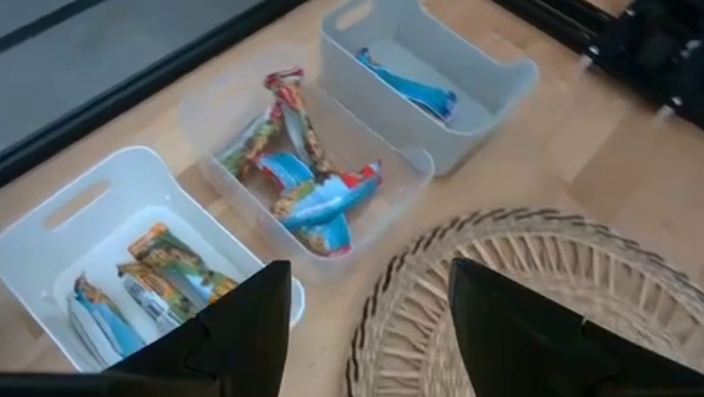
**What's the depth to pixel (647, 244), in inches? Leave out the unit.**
19

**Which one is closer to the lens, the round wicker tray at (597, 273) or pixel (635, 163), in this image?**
round wicker tray at (597, 273)

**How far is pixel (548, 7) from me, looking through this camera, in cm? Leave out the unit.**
64

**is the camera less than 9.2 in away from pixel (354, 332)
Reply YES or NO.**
NO

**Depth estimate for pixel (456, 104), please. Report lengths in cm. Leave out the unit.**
53

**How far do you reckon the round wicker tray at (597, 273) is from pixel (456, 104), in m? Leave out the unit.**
0.22

